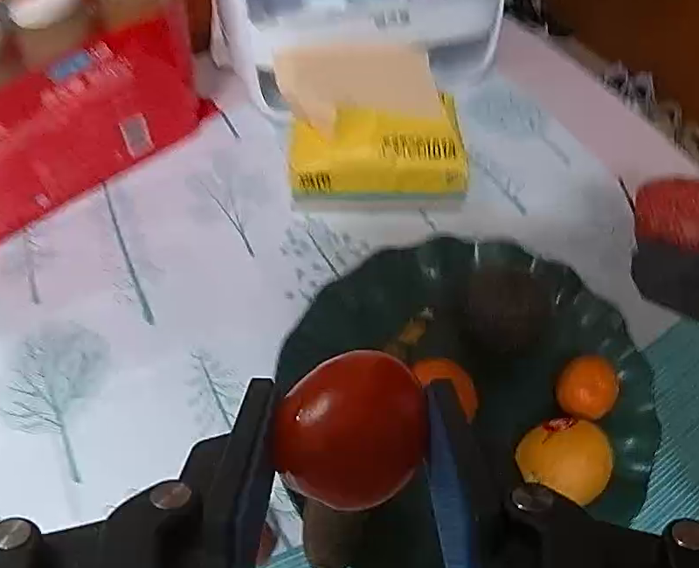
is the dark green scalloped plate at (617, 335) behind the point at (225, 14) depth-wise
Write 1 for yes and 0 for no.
0
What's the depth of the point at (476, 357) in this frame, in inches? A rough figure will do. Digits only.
13
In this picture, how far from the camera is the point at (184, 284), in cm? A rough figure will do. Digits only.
38
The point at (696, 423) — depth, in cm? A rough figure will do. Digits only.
31
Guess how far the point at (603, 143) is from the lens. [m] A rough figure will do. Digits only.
0.47
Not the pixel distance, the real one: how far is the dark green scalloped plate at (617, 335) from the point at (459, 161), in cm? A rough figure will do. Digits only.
17
